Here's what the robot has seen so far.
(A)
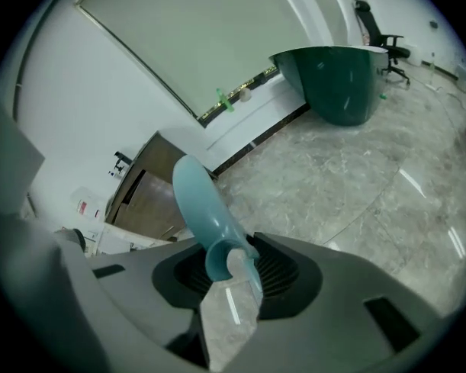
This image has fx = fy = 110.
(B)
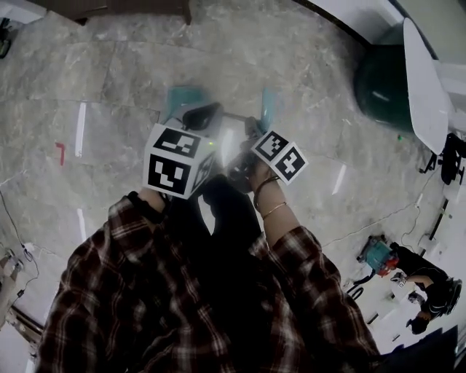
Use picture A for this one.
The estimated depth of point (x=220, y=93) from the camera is 80.2cm.
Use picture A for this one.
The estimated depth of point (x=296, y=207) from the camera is 66.9cm.
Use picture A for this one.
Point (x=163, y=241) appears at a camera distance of 136.0cm.
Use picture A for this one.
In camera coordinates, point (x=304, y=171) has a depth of 74.3cm.
